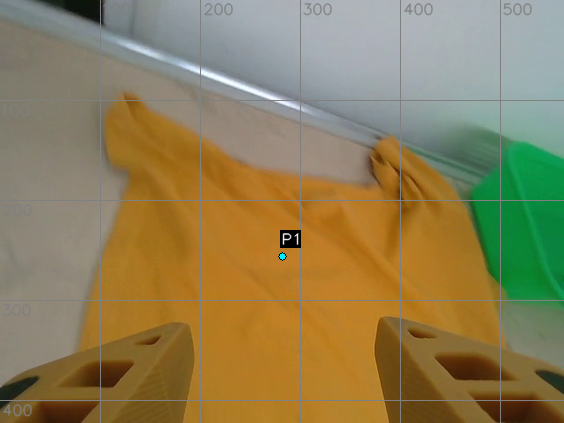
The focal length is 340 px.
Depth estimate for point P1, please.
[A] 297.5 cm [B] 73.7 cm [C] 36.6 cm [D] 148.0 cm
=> C
